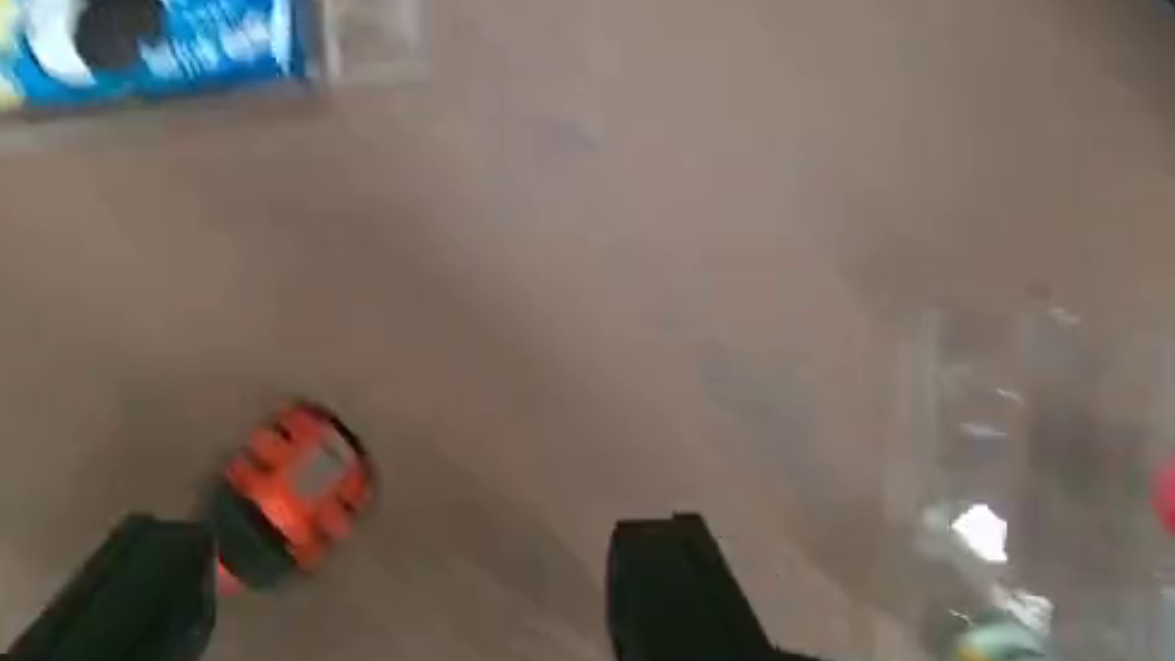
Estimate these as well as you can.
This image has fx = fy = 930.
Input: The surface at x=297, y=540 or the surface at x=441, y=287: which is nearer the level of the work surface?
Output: The surface at x=441, y=287
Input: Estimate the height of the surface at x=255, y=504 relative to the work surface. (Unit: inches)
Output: 3.3 inches
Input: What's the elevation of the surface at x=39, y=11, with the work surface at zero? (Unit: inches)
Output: 3.3 inches
